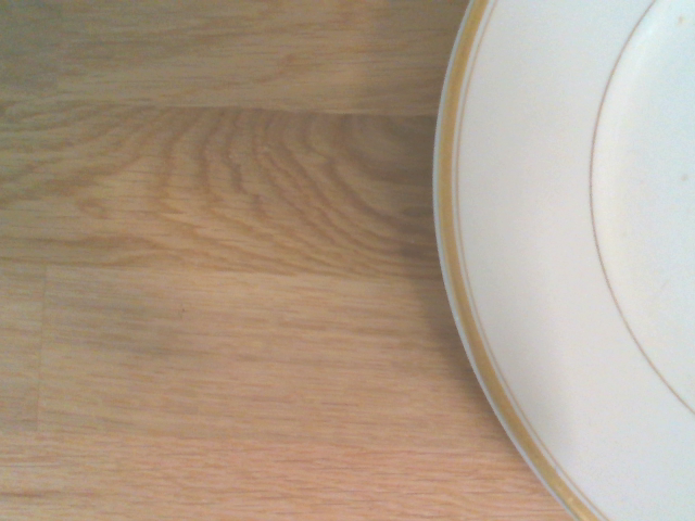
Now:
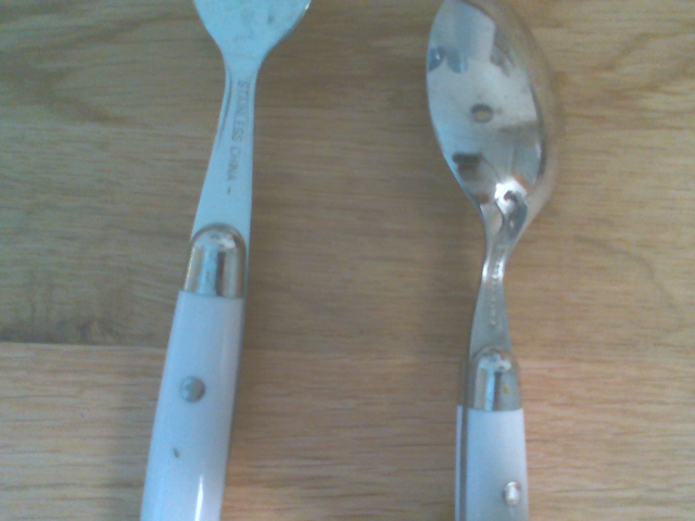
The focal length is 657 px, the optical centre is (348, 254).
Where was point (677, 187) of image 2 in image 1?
out of view
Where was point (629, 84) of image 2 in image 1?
out of view
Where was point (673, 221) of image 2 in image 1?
out of view
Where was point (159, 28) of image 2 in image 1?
out of view
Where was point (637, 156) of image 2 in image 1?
out of view
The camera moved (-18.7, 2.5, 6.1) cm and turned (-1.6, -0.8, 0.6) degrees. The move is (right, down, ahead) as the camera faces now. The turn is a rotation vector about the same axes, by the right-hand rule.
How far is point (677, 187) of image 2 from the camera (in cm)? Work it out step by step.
In image 1: out of view, so can't triangulate
Depth by eye ≈ 14.6 cm
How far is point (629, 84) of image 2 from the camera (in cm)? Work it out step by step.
In image 1: out of view, so can't triangulate
Depth by eye ≈ 14.7 cm
